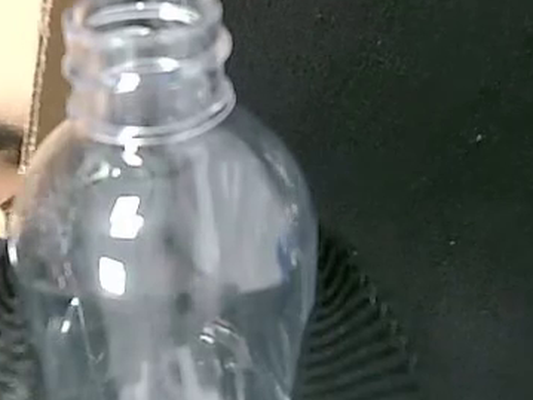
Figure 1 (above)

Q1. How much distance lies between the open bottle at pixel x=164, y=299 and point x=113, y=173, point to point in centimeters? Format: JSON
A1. {"value_cm": 2.0}

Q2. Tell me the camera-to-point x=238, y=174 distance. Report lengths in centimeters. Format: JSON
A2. {"value_cm": 10.4}

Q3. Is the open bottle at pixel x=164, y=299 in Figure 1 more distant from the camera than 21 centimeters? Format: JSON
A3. {"value": false}

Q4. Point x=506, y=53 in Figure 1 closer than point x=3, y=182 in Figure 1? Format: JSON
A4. {"value": false}

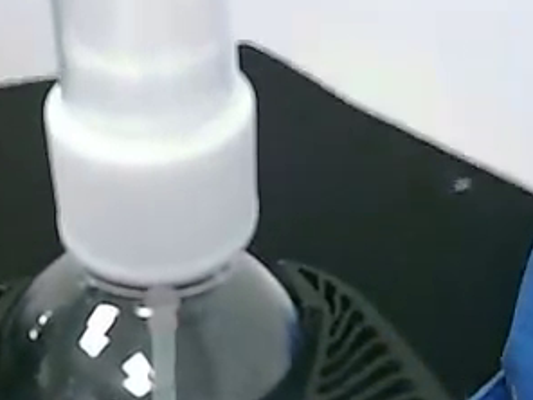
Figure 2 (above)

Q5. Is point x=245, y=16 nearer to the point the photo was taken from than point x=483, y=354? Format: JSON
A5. {"value": false}

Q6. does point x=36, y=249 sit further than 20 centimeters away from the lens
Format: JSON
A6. {"value": true}

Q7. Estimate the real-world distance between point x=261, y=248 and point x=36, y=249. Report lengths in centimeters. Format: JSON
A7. {"value_cm": 8.3}

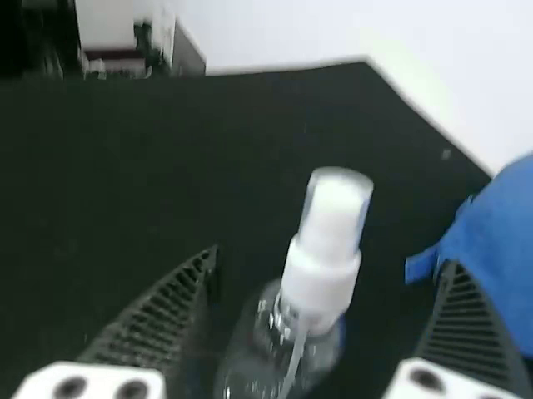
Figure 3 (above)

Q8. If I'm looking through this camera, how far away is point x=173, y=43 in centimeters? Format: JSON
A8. {"value_cm": 138.4}

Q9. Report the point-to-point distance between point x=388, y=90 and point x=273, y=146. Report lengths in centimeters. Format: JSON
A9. {"value_cm": 19.2}

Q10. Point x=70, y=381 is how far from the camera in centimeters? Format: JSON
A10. {"value_cm": 7.3}

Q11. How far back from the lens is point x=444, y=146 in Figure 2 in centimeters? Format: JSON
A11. {"value_cm": 42.2}

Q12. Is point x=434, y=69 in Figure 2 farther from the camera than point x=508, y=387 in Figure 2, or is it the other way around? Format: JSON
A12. {"value": "point x=434, y=69 in Figure 2"}

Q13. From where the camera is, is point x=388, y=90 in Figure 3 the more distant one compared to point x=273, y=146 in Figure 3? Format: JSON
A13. {"value": true}

